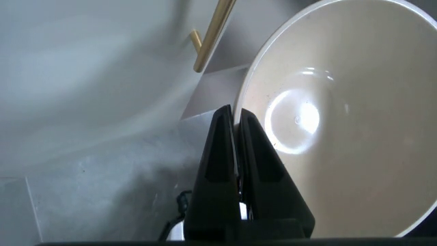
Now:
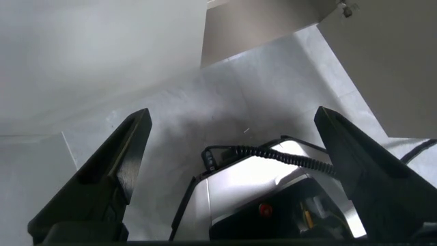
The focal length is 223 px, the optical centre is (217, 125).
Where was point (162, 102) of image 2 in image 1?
[137, 149]
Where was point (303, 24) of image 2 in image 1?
hidden
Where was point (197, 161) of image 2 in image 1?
[169, 206]
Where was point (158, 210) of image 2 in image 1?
out of view
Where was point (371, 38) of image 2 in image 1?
hidden
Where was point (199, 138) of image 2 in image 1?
[170, 184]
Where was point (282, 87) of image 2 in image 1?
hidden
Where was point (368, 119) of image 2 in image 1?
hidden
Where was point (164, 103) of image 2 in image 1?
[140, 150]
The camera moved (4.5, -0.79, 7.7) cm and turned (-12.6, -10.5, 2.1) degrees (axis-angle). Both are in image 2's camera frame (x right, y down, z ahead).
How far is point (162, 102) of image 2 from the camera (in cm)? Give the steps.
Same point in image 1: (137, 149)
Lens distortion: small
With the camera's turn undone = (137, 149) rotated by (12.6, 10.5, -2.1) degrees = (181, 102)
Parallax in x = 181 - 162 = 19 px
Pixels from centre = 181 - 217 = -36 px
Depth = (focal length * move right - pixels from centre * move ahead) / parallax = (223 * 4.5 - (-36) * 7.7) / 19 = (1003.5 - (-277.2)) / 19 = 1280.7 / 19 = 67.4 cm
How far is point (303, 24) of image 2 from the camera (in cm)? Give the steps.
Same point in image 1: hidden, so can't triangulate
Depth: about 61.1 cm
